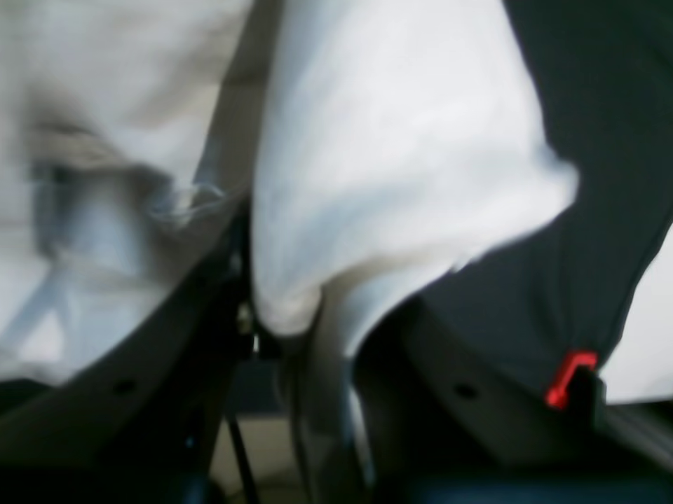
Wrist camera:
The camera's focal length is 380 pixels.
Tell me if the surface at [460, 323] is farther away than the surface at [291, 312]. Answer: Yes
What is the distance between the camera and the surface at [472, 369] in centimeters? No need to be exact. Write numbers in words. Answer: Six centimetres
Is the gap between the camera and the surface at [551, 124] smaller than 11 centimetres? Answer: No
Need the farther of the surface at [59, 206] and the surface at [630, 145] from the camera. Answer: The surface at [630, 145]
Work out how far the surface at [638, 97] is from the camera's viewpoint. Use centimeters. No need to be exact. Write numbers in words. Answer: Twenty-six centimetres
